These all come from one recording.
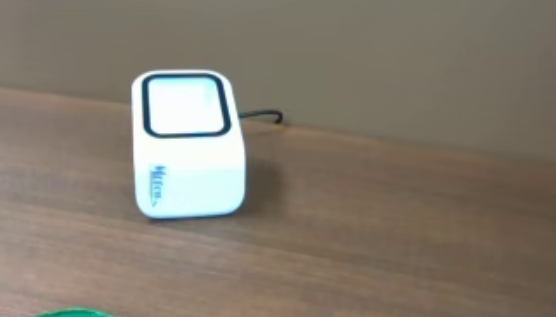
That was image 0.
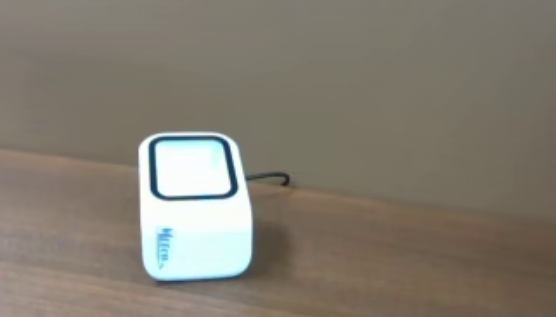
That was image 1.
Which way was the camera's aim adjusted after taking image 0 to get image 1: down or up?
up
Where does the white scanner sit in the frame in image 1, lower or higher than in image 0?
lower
